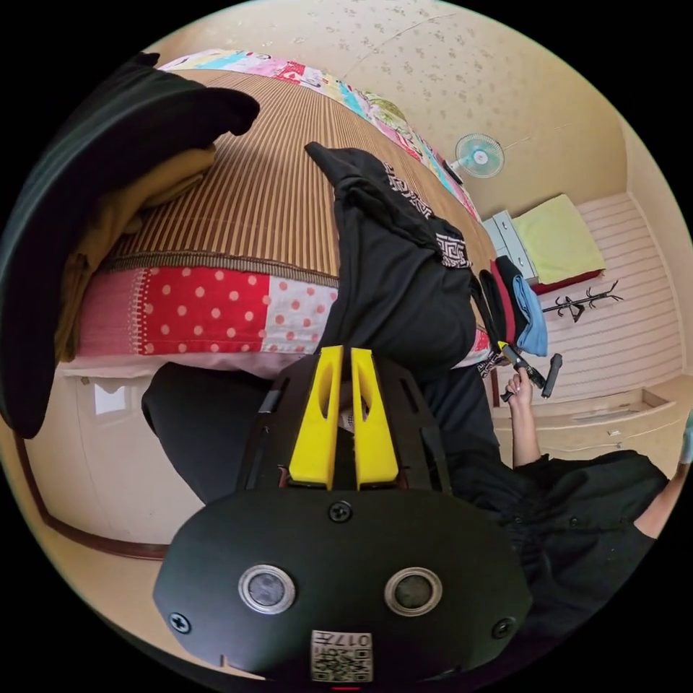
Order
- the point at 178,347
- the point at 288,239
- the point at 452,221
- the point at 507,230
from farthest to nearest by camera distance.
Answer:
the point at 507,230, the point at 452,221, the point at 288,239, the point at 178,347

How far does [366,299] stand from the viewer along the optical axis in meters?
0.267

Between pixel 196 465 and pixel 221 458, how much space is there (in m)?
0.036

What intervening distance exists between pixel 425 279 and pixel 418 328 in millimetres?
106

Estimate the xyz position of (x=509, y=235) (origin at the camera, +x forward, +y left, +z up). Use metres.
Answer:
(1.737, -1.929, 1.410)

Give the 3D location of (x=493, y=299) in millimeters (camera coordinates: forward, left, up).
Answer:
(768, -656, 244)

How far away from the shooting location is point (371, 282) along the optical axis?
0.906 ft

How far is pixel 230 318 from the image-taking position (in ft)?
0.579

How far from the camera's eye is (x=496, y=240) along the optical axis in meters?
1.869

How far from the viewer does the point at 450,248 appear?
46.1 cm

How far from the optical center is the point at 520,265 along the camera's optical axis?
169.6 centimetres

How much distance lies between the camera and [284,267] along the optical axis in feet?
0.664

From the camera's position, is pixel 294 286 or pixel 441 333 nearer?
pixel 294 286

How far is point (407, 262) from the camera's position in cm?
34.1

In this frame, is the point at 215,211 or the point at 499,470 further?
the point at 499,470

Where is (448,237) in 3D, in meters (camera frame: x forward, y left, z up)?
(0.466, -0.273, 0.315)

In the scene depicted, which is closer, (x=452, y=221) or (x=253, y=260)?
(x=253, y=260)

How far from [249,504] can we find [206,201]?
27.4cm

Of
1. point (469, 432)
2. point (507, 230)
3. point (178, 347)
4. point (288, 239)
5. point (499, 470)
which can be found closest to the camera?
point (178, 347)

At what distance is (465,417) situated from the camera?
1.766 ft

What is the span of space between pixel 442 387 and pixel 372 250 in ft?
1.672

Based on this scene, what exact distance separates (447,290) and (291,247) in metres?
0.382

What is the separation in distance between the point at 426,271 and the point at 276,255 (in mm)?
308
